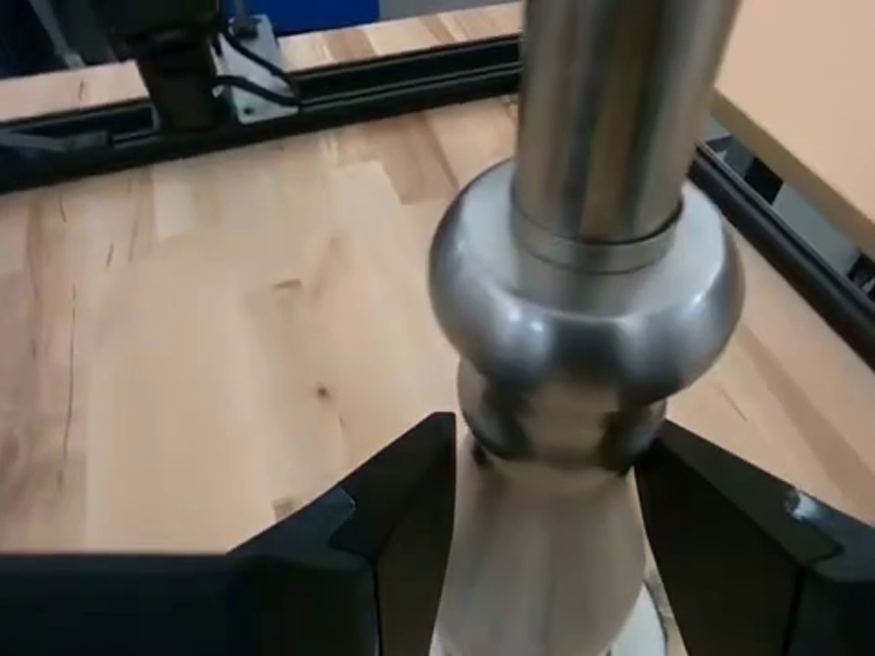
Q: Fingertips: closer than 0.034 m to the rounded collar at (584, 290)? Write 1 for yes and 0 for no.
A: 0
